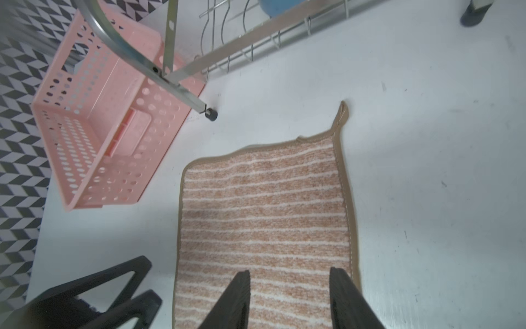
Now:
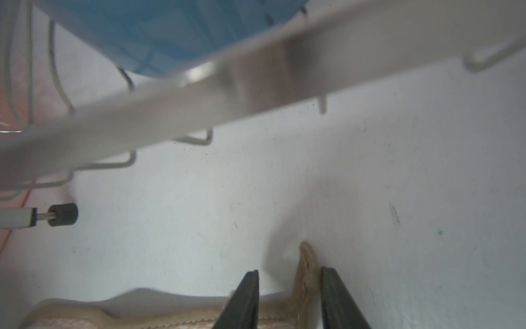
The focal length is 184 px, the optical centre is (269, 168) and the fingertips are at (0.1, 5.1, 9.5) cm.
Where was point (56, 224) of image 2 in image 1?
[208, 117]
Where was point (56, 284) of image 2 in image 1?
[203, 150]
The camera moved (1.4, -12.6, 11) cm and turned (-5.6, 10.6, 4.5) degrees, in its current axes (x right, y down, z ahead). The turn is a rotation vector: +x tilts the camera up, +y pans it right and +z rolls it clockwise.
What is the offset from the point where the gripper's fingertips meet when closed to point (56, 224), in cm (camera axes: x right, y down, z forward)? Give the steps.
In image 1: (208, 117)
Lens distortion: small, but non-square pixels can throw off triangulation
Depth ≈ 13.4 cm
Right of the camera ≈ -15.6 cm
Down from the camera ≈ 3.7 cm
Offset = (right, down, depth) - fingertips = (-15.6, 3.7, 13.4) - (0.1, 5.1, 9.5) = (-15.7, -1.4, 3.9) cm
Would closing now pinch that exact spot? no
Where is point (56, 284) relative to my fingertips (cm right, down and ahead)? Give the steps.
In image 1: (203, 150)
Lens distortion: small, but non-square pixels can throw off triangulation
Depth ≈ 14.5 cm
Right of the camera ≈ -16.9 cm
Down from the camera ≈ 8.5 cm
Offset = (right, down, depth) - fingertips = (-16.9, 8.5, 14.5) - (0.1, 5.1, 9.5) = (-17.0, 3.4, 5.0) cm
Would closing now pinch that exact spot? no
